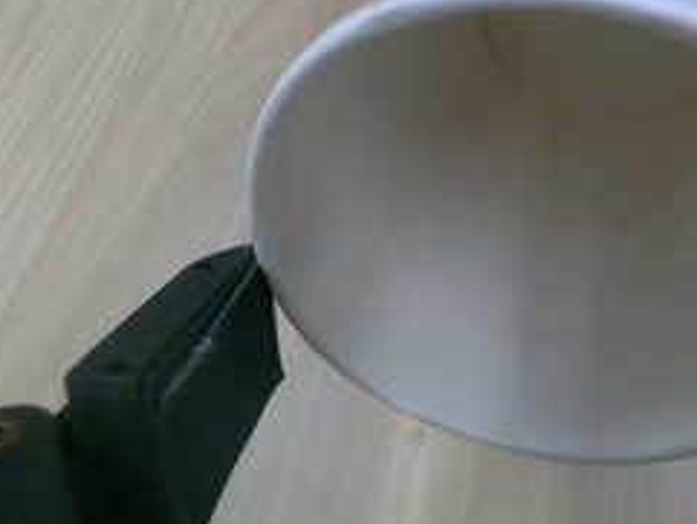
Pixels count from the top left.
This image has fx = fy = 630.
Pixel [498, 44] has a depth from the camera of 12.0 cm.
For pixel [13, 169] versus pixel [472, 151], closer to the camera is pixel [472, 151].
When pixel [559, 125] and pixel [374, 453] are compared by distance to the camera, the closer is pixel [559, 125].
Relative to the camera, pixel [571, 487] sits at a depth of 18.4 cm.
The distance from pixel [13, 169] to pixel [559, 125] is 20.8 cm.
